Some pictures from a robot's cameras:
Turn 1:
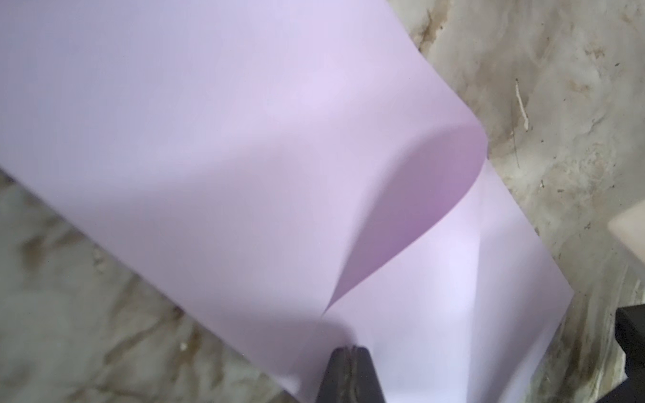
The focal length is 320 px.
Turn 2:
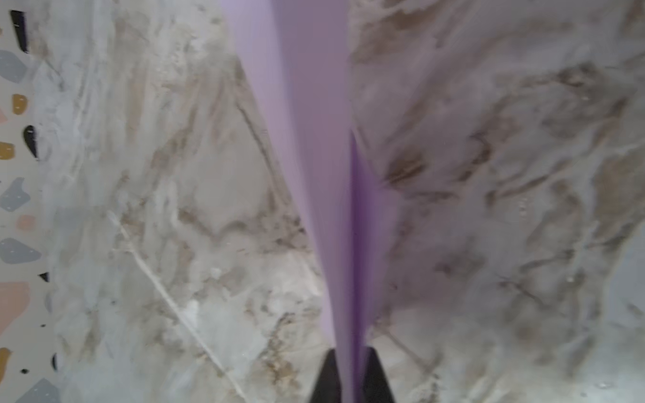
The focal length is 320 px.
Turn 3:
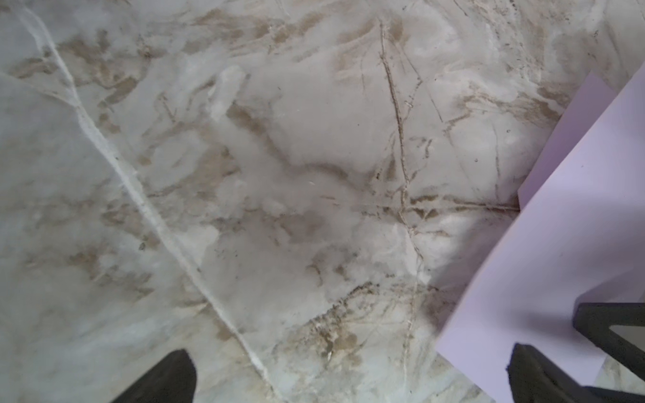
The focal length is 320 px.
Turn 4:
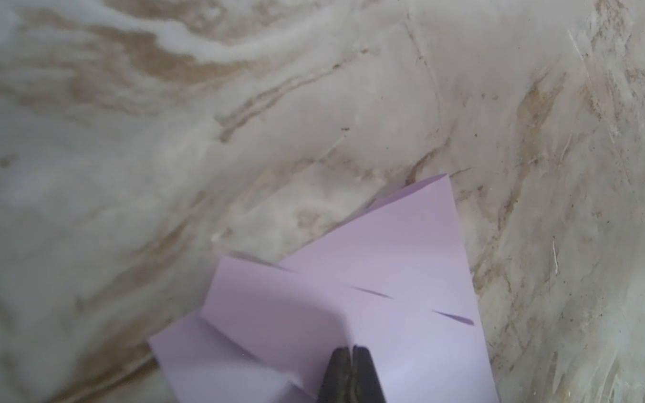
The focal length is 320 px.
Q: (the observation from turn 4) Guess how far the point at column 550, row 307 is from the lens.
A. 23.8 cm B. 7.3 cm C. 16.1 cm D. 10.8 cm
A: C
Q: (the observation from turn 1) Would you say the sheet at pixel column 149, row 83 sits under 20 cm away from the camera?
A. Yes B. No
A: A
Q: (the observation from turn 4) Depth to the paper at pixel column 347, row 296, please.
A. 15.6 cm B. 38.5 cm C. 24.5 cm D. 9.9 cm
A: D
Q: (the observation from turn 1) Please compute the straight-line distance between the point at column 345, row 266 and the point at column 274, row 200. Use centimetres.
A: 2.8 cm.
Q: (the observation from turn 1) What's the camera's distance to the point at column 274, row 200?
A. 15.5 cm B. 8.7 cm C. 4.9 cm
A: B
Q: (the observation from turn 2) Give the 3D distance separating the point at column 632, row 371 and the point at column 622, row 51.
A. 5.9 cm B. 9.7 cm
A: B
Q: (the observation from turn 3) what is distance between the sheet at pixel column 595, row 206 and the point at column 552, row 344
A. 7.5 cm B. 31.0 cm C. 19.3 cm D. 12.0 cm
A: A
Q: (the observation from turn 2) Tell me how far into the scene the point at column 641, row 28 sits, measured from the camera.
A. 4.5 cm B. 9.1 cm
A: B
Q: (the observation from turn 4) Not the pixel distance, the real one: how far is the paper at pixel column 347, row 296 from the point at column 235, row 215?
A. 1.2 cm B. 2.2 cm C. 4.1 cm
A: C
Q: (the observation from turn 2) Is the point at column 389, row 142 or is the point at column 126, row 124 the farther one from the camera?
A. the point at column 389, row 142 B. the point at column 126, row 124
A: B
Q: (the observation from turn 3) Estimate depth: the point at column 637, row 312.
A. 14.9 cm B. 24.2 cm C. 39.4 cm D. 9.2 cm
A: A
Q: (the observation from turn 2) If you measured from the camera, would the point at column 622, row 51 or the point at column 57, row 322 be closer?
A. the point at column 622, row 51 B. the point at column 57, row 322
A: A
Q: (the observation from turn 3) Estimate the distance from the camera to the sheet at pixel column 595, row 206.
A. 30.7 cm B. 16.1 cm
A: B
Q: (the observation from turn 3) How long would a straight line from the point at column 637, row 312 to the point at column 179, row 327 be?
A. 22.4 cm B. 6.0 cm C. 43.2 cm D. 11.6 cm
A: A
